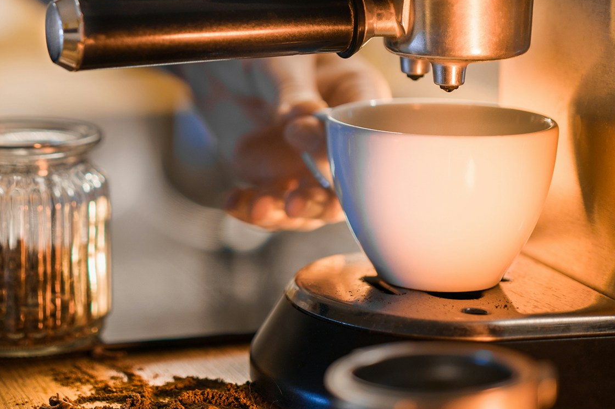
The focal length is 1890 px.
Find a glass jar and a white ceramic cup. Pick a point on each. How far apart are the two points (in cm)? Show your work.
Glass jar: pixel (22, 232), depth ≈ 81.2 cm
White ceramic cup: pixel (440, 187), depth ≈ 72.5 cm
Gap in the image plane ≈ 16.8 cm
Depth gap = 81.2 − 72.5 = 8.7 cm
Straight-line distance = √(gap in the image plane² + depth gap²) = √(16.8² + 8.7²) = 18.9 cm
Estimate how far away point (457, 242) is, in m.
0.734
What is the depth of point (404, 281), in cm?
75.3
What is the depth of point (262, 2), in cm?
71.4
